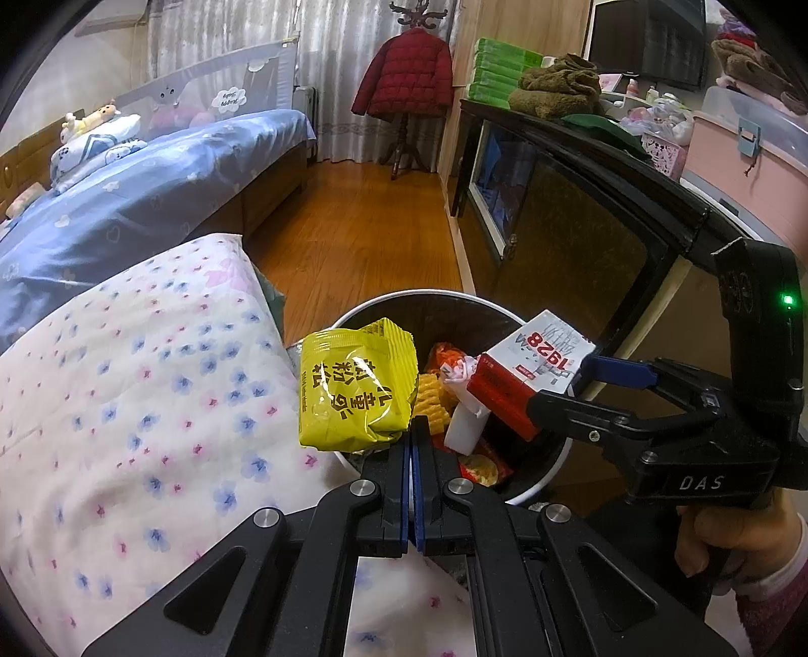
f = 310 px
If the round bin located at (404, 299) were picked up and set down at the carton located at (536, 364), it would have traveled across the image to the right.
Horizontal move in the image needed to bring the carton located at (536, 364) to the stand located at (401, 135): left.
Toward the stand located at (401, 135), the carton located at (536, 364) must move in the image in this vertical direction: up.
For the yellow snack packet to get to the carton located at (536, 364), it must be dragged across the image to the right.
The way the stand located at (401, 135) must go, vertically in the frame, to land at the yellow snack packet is down.
